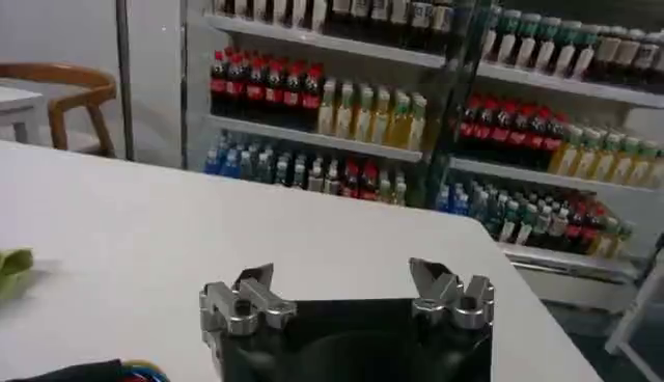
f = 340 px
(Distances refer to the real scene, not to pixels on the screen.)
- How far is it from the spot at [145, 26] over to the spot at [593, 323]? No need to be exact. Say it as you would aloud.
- Two hundred sixty-one centimetres
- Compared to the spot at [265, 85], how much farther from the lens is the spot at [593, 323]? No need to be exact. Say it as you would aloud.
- Twenty-one centimetres
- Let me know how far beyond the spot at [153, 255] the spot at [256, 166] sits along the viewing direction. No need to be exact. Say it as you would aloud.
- One hundred two centimetres
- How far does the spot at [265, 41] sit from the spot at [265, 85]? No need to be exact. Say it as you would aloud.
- Thirty-six centimetres
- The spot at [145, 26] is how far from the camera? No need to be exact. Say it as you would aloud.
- One hundred seventy-seven centimetres
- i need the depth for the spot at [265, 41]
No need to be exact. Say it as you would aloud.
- One hundred fifty-four centimetres
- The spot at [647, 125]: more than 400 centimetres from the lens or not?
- No
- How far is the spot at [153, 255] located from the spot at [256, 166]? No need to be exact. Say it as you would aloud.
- One hundred five centimetres
